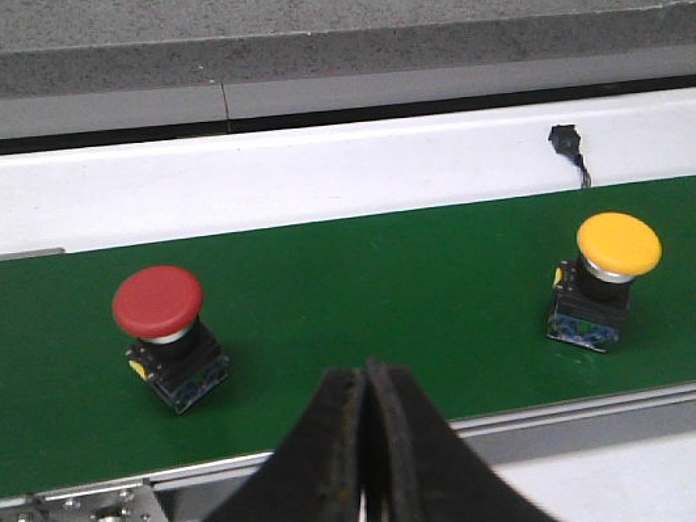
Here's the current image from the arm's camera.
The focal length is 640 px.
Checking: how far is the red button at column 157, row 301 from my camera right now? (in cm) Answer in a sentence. The photo places the red button at column 157, row 301 at a depth of 28.7 centimeters.
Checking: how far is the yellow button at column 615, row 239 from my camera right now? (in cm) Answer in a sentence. The photo places the yellow button at column 615, row 239 at a depth of 31.6 centimeters.
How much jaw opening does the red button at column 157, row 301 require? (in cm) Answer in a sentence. Edge to edge, the red button at column 157, row 301 spans 3.9 centimeters.
